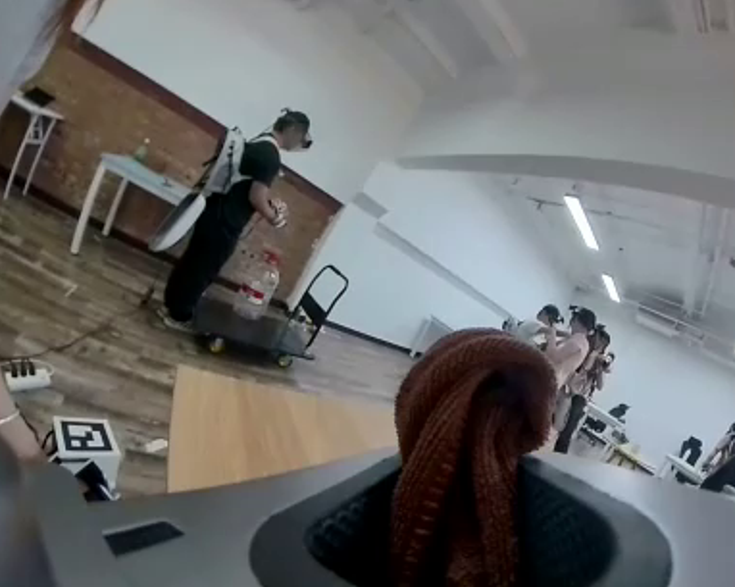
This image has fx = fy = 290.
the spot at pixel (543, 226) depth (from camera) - 14.7 ft
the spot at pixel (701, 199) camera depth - 2.5 ft
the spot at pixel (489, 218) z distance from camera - 13.6 ft
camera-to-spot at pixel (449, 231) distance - 13.4 ft
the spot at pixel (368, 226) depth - 12.2 ft
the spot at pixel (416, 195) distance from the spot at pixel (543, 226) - 8.5 ft
